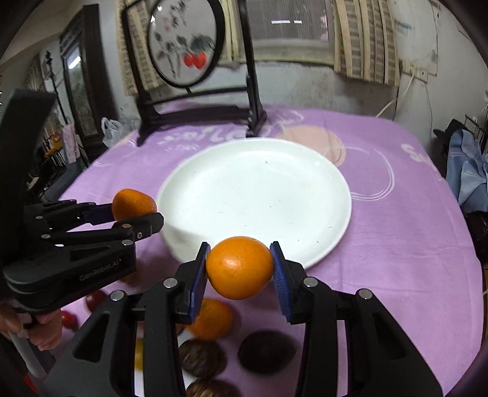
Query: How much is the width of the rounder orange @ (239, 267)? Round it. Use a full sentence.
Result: The estimated width of the rounder orange @ (239, 267) is 0.04 m.
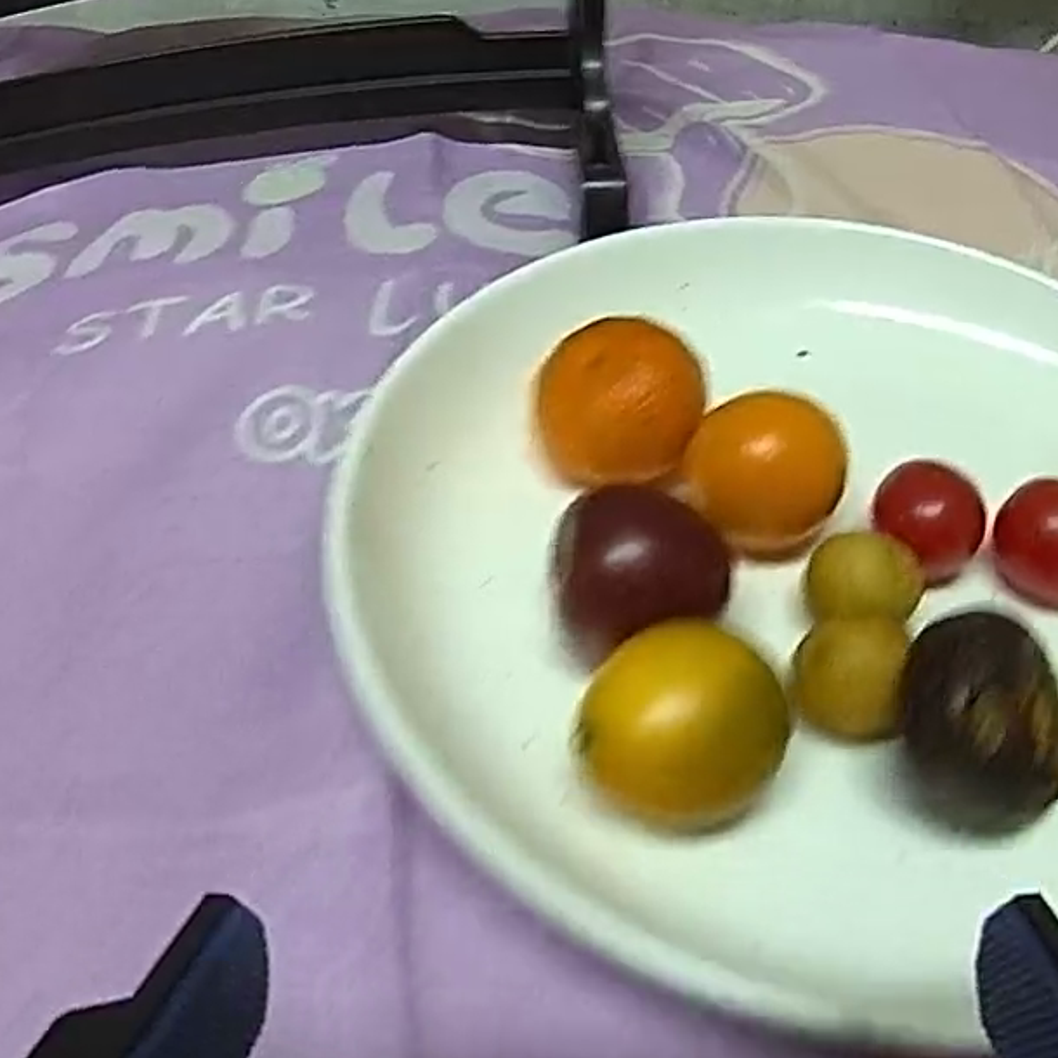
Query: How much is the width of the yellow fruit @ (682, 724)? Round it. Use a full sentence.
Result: The estimated width of the yellow fruit @ (682, 724) is 0.04 m.
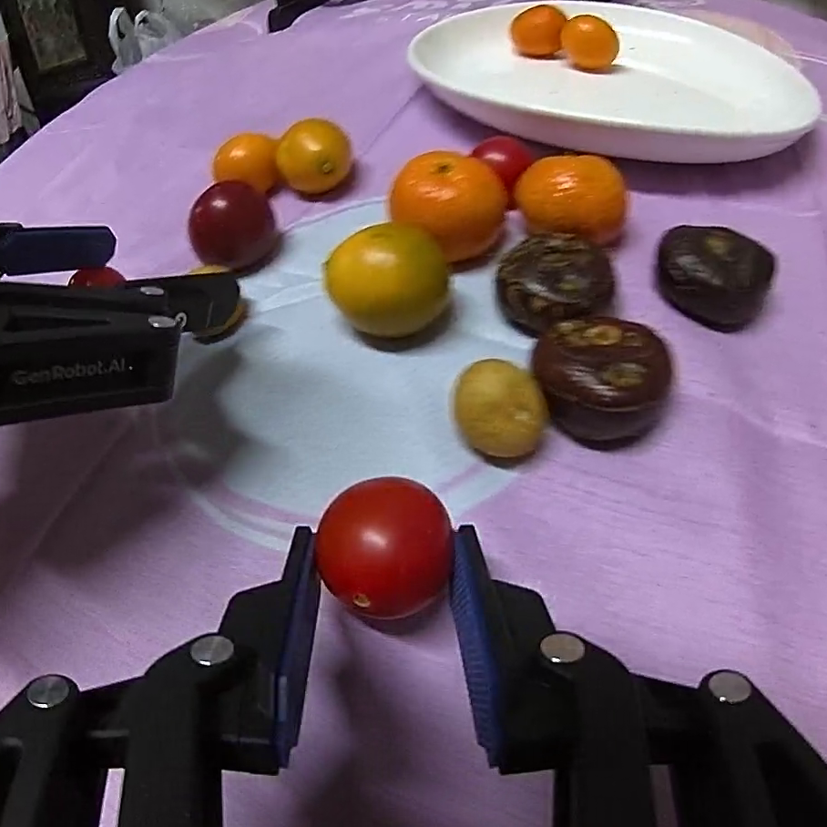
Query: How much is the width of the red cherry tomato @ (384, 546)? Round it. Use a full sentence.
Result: The estimated width of the red cherry tomato @ (384, 546) is 0.03 m.
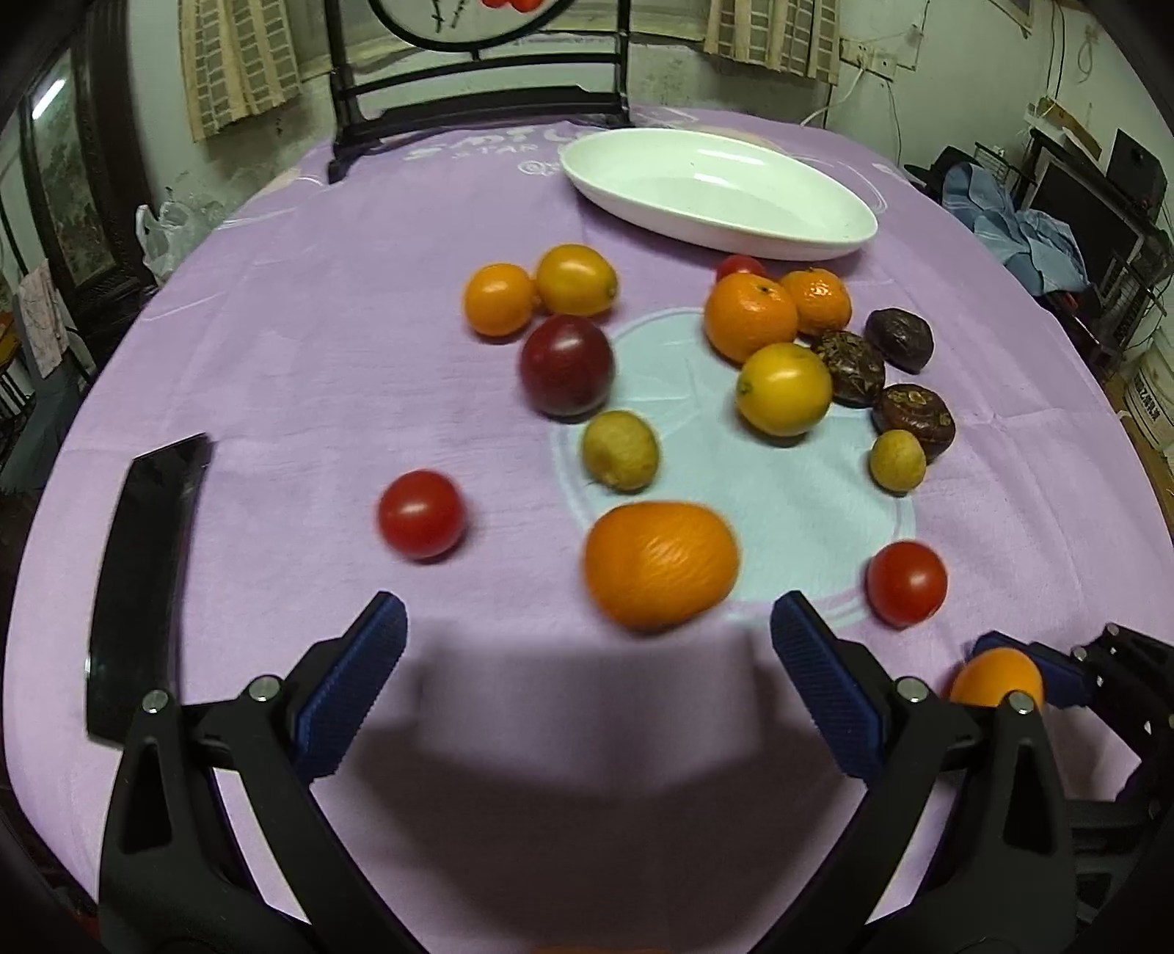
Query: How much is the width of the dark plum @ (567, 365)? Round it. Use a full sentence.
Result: The estimated width of the dark plum @ (567, 365) is 0.04 m.
